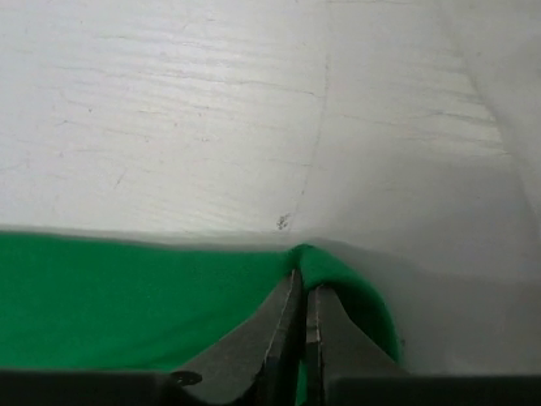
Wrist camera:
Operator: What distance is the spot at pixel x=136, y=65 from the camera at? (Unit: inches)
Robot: 6.8 in.
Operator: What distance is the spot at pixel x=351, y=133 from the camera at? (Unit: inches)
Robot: 5.5 in.
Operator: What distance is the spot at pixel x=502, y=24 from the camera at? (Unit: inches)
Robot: 4.2 in.
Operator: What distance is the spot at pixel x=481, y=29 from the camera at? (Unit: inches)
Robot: 4.3 in.
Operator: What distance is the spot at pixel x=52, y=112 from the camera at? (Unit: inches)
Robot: 7.8 in.
